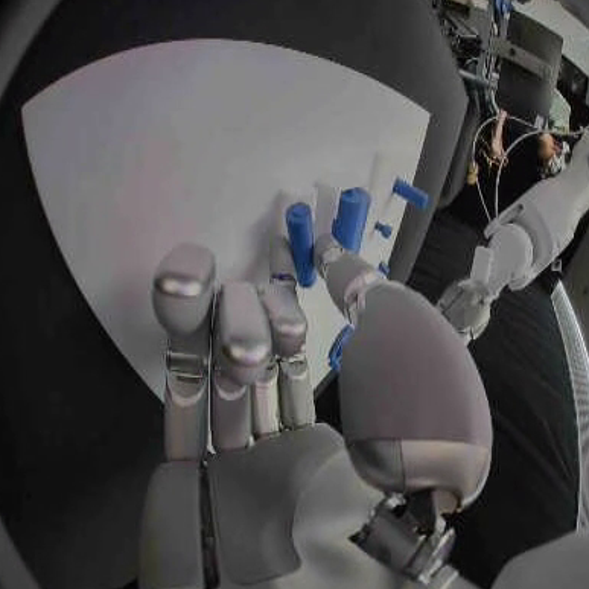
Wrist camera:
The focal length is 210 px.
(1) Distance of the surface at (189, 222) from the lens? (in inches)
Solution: Roughly 3.5 inches
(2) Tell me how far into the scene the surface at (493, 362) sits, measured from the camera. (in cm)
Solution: Roughly 89.7 centimeters
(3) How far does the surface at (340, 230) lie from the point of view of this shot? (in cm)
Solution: Roughly 14.1 centimeters
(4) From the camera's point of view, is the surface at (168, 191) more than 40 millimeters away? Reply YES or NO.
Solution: YES
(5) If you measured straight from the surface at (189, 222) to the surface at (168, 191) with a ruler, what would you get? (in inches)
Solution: Roughly 0.7 inches
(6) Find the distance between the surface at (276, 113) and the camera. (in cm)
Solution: Roughly 9.3 centimeters
